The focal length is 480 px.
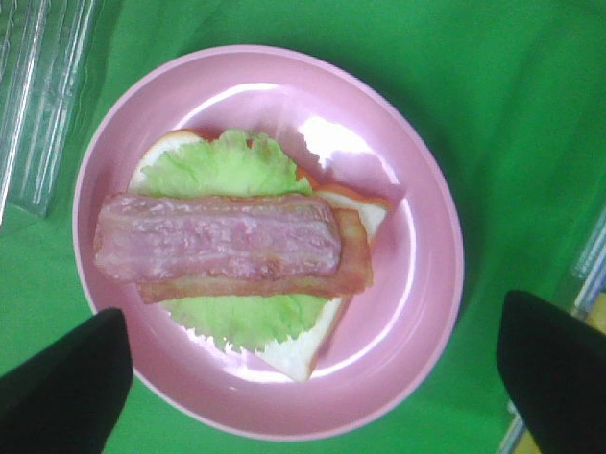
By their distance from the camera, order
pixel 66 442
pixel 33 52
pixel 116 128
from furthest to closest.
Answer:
pixel 33 52 > pixel 116 128 > pixel 66 442

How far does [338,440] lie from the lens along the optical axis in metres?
0.290

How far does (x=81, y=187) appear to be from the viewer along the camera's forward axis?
0.856 feet

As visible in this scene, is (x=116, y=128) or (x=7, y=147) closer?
(x=116, y=128)

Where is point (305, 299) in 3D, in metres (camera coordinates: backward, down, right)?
(-0.245, 0.037, 0.001)

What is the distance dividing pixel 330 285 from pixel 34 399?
164 millimetres

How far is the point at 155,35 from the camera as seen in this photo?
263 mm

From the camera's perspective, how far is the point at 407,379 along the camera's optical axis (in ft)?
0.789

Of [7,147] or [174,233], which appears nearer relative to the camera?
[174,233]

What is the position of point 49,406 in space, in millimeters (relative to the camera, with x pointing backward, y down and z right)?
(-88, 32, -45)

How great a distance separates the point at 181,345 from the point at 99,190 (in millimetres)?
102

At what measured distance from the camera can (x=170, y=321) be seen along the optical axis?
0.958ft

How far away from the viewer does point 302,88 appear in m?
0.238

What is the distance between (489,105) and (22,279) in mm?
308

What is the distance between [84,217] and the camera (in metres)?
0.268

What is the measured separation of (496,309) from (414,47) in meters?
0.138

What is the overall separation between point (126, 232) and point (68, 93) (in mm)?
98

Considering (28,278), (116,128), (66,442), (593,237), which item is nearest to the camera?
(66,442)

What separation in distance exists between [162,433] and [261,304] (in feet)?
0.453

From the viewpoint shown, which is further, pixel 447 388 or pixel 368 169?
pixel 447 388

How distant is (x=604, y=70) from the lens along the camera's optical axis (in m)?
0.213

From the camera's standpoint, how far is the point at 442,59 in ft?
0.748

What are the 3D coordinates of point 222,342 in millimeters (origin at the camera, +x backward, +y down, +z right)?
(-263, 62, -44)
